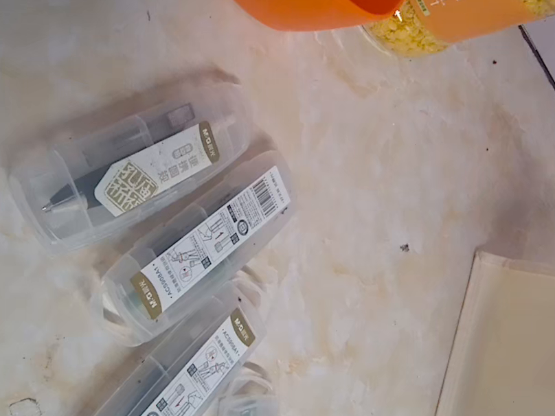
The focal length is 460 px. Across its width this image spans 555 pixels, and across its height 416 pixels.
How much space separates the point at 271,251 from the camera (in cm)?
30.3

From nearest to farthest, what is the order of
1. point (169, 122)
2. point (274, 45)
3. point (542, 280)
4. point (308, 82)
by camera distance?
point (169, 122), point (274, 45), point (308, 82), point (542, 280)

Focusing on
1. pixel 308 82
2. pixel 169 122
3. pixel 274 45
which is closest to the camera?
pixel 169 122

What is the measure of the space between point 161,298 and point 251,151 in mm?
106

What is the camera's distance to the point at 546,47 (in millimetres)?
616

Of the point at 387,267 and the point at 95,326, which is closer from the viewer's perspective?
the point at 95,326

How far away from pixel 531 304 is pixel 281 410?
0.842 ft

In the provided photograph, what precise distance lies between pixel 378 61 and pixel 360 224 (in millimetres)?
122

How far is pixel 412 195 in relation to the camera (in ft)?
1.342

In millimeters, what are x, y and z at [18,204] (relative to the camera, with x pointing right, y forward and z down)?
(-117, 196, -1)

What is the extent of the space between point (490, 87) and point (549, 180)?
0.565 ft

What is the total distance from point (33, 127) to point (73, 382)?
0.117m

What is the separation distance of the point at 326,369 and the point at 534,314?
0.208 meters

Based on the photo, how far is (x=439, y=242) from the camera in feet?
1.439

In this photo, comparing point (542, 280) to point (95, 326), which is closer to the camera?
point (95, 326)

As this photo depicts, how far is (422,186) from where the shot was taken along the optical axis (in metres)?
0.421

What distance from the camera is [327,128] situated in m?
0.338

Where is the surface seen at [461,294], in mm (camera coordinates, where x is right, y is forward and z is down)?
(174, 465, 77)

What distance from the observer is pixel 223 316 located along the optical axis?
0.255 meters

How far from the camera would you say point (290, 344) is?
1.038 ft

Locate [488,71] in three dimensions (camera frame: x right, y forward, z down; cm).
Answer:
(21.1, 49.8, -13.0)

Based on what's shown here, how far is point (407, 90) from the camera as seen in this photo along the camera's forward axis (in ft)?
1.325
